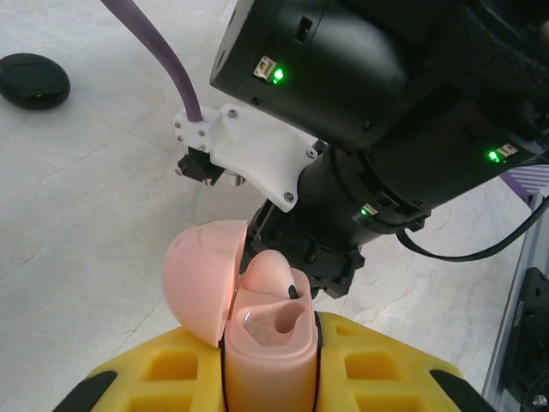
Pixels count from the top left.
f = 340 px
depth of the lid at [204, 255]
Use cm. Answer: 7.2 centimetres
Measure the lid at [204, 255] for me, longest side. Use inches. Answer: 1.0 inches
